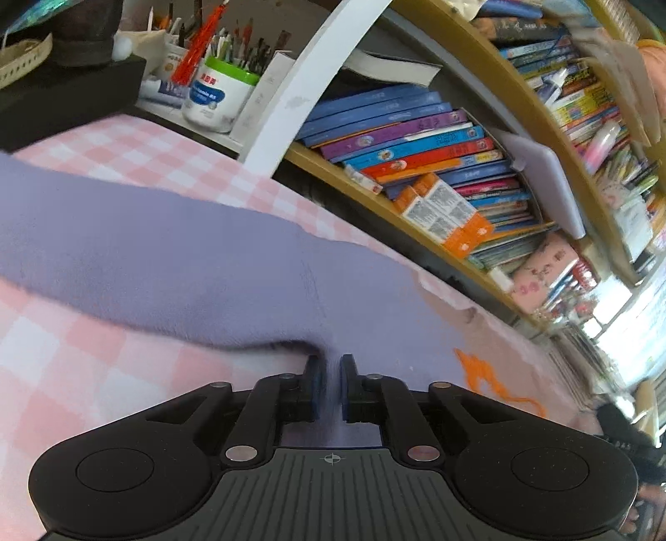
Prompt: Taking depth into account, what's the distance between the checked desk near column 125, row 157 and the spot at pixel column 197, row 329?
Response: 20 cm

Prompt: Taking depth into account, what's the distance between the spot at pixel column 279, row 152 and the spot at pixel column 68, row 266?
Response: 29 cm

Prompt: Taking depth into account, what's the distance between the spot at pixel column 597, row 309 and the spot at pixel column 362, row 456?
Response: 95 cm

